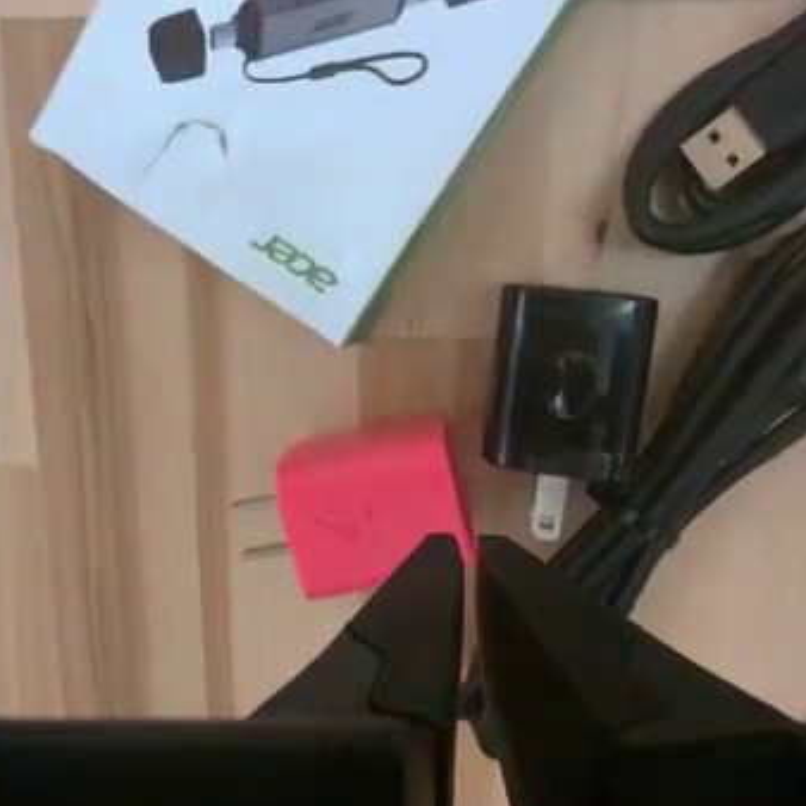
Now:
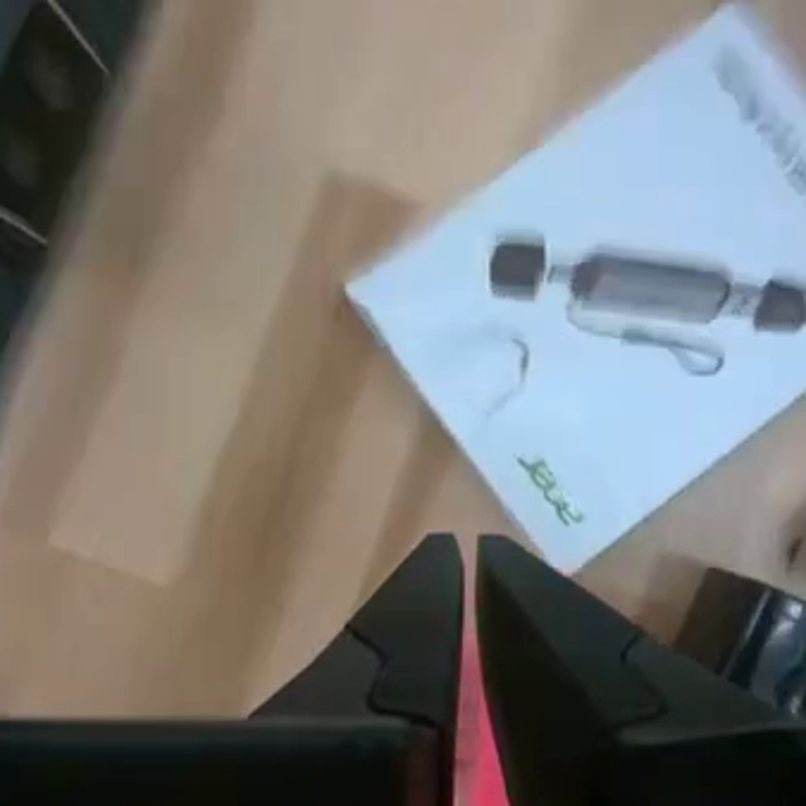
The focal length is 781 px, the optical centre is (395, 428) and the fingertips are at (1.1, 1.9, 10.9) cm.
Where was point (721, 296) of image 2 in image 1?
out of view
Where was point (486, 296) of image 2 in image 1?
[160, 86]
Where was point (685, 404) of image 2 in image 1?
[399, 121]
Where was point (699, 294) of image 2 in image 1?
out of view
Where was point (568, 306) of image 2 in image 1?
[244, 64]
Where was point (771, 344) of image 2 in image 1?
[473, 15]
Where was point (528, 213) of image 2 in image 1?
out of view
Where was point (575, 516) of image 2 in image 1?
[328, 279]
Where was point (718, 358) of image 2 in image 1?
[421, 57]
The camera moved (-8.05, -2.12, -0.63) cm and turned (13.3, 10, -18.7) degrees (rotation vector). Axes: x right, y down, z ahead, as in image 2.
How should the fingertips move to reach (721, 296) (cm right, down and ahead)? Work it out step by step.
Same point in image 1: out of view, so can't triangulate
Depth by eye ≈ 18.0 cm
Right of the camera = (x - centre x) * depth / focal length = (721 - 395) * 18.0 / 781 = 7.5 cm
Down from the camera = (y - centre y) * depth / focal length = (296 - 428) * 18.0 / 781 = -3.0 cm
Offset = (right, down, depth) - fingertips = (7.5, -3.0, 18.0) - (1.1, 1.9, 10.9) = (6.4, -4.9, 7.1) cm
Between the fingers? no
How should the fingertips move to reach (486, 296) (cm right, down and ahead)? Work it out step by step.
Same point in image 1: (160, 86)
Lens distortion: small
Without the rotation = (160, 86) rotated by (-13.3, -10, 18.7) degrees = (124, 195)
Shift in x = 124 - 486 = -362 px
Pixels from centre = 124 - 395 = -271 px
Depth = (focal length * move right - pixels from centre * move ahead) / shift = (781 * (-8.05) - (-271) * (-0.63)) / (-362) = (-6287.05 - 170.73) / (-362) = -6457.78 / (-362) = 17.8 cm
Right of the camera = (x - centre x) * depth / focal length = (486 - 395) * 17.8 / 781 = 2.1 cm
Down from the camera = (y - centre y) * depth / focal length = (296 - 428) * 17.8 / 781 = -3.0 cm
Offset = (right, down, depth) - fingertips = (2.1, -3.0, 17.8) - (1.1, 1.9, 10.9) = (1.0, -4.9, 6.9) cm
Between the fingers? no
